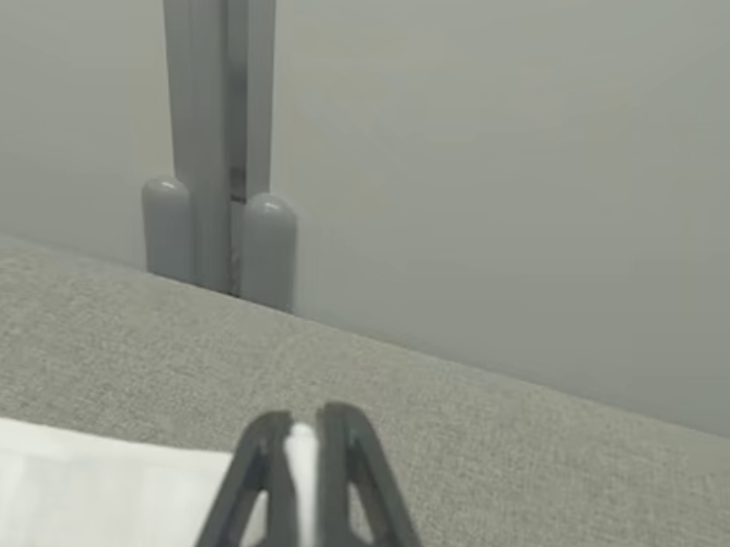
[request] What's the distance from my viewpoint to point (306, 60) in millimetres? Format: JSON
[reply] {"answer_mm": 548}
[request] Give me the direct distance from point (441, 34) to point (346, 209). Report lengths in millimetres. Format: JSON
[reply] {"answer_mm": 144}
[request] I'd like the distance from the camera to point (318, 37). Report lengths in millimetres. Format: JSON
[reply] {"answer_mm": 536}
[request] Between point (462, 512) and point (400, 114), which is at greater depth? Format: JSON
[reply] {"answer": "point (400, 114)"}
[request] Quick sanity check: point (441, 34) more than 400 mm out from the camera? Format: JSON
[reply] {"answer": true}
[request] Based on this photo, what's the distance between point (462, 512) and point (400, 114) in millimetres? Format: JSON
[reply] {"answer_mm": 336}
[request] Let me know the depth of point (490, 248). Report lengths in millimetres. Format: JSON
[reply] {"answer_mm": 586}
